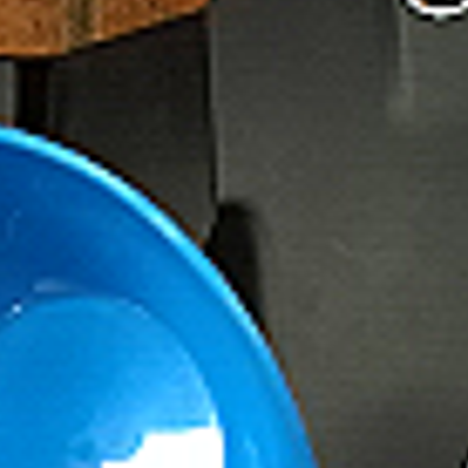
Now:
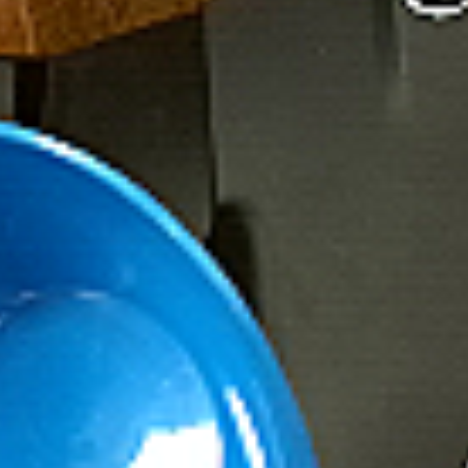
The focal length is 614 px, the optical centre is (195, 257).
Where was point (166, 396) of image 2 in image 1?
moved
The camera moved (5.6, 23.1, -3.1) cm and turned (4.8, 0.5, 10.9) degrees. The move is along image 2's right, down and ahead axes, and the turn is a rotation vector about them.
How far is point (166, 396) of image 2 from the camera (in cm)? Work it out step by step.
Match in image 1: it moved, so can't triangulate
Depth ~ 16.0 cm
